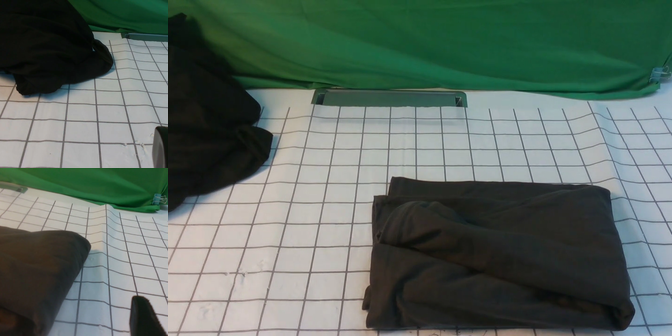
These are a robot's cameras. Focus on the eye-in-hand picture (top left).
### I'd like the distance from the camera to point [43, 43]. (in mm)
359 mm

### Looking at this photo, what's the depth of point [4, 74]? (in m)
0.422 m

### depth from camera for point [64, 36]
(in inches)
15.6 in

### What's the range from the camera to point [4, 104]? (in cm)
34.7 cm

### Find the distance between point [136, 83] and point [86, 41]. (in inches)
5.2 in

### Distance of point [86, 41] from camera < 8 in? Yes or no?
No

